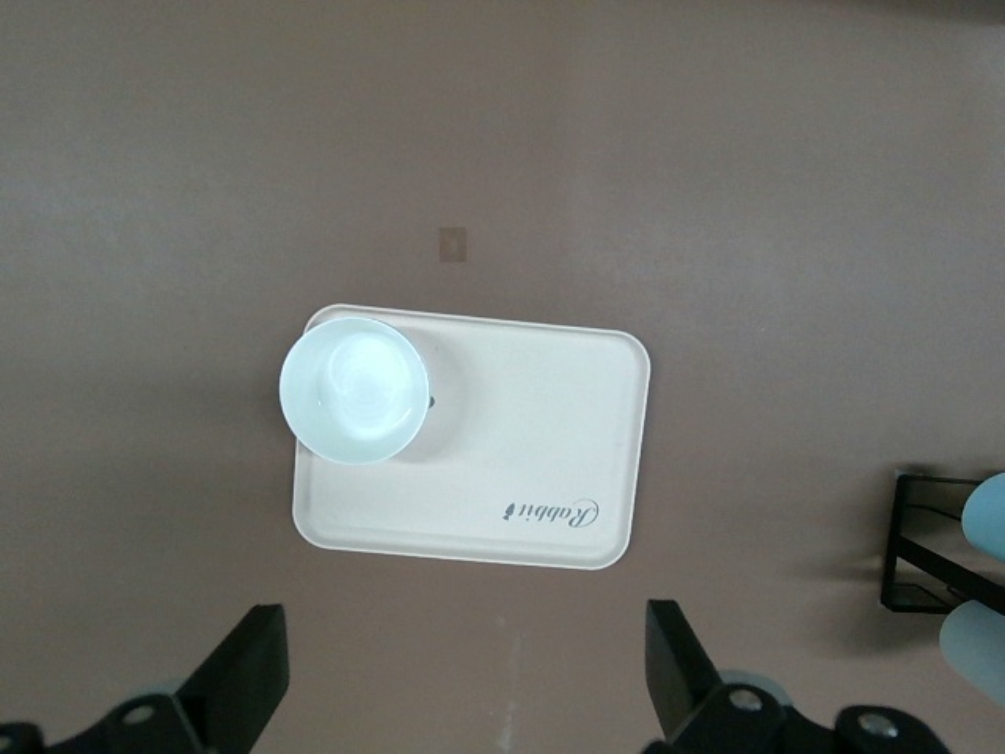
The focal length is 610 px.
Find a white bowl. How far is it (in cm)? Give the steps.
Pixel: (354, 380)
Opposite edges: (280, 391), (429, 391)
Apparent size = 429 - 280 = 149 px
Actual size ≈ 11.8 cm
Distance from the camera = focal length · actual size / apparent size = 610 · 11.8 / 149 = 48.3 cm
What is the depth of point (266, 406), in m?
0.546
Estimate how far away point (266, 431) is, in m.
0.548
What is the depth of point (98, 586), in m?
0.558
